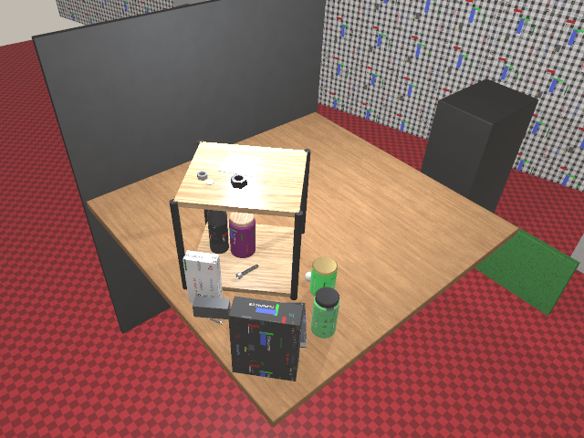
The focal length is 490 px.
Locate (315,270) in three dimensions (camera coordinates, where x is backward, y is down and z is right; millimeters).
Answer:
(-1388, 146, 66)

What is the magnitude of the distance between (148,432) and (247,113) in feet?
4.345

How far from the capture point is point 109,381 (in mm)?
2055

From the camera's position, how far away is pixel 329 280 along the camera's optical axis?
4.581 feet

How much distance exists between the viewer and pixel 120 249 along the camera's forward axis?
1.972 m

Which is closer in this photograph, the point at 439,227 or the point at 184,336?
the point at 439,227

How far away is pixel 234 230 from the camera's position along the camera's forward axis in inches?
57.64

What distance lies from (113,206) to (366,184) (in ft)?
3.068

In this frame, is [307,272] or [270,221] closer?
[307,272]

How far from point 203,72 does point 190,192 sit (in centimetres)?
69.6

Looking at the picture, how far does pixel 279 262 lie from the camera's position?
1534 millimetres

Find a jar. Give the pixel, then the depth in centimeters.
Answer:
(242, 234), 147.0 centimeters

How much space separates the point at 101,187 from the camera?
5.786ft

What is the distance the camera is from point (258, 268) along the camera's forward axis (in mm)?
1510

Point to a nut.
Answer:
[238, 181]

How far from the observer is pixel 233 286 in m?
1.449

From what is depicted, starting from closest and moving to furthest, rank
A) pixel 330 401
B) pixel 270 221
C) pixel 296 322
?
1. pixel 296 322
2. pixel 270 221
3. pixel 330 401

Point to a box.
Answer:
(203,275)

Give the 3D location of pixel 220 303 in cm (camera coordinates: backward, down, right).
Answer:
(-136.3, 23.4, -19.9)

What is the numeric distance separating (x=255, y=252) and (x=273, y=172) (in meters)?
0.313
